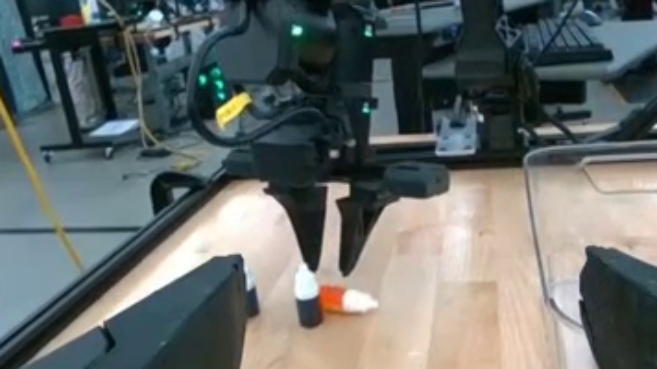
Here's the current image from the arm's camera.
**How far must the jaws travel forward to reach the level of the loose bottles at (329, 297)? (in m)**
0.309 m

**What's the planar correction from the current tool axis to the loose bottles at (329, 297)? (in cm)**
left 3.1 cm / down 20.6 cm

